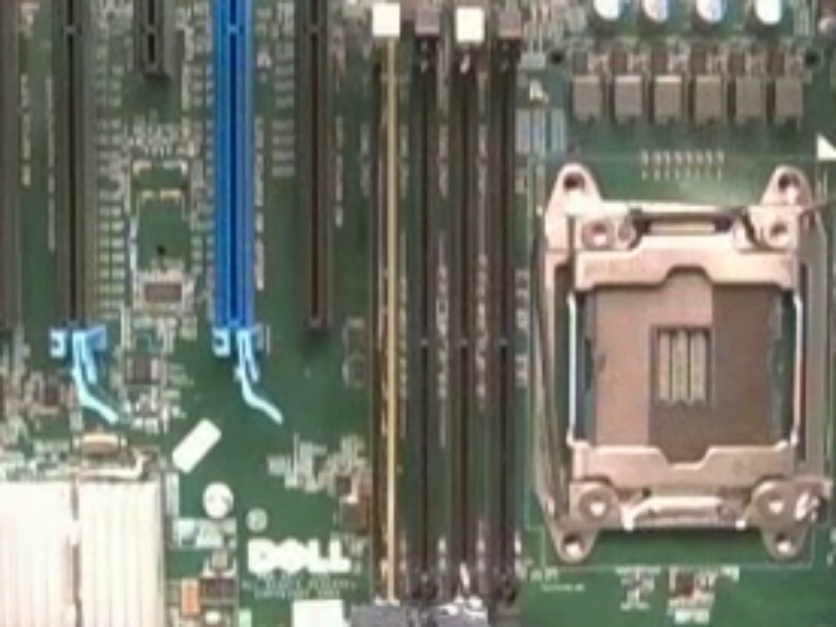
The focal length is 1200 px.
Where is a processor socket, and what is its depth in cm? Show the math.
Location: (686, 313)
Endpoints: (679, 203), (683, 527)
Apparent size = √((683 − 679)² + (527 − 203)²) = 324 px
Physical size ≈ 8.5 cm
Depth = focal length × physical size ÷ apparent size = 1200 × 8.5 ÷ 324 = 31.5 cm
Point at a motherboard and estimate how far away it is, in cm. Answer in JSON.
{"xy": [422, 246], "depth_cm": 31.4}
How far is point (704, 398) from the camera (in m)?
0.315
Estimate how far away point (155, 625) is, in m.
0.313
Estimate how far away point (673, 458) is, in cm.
31.4
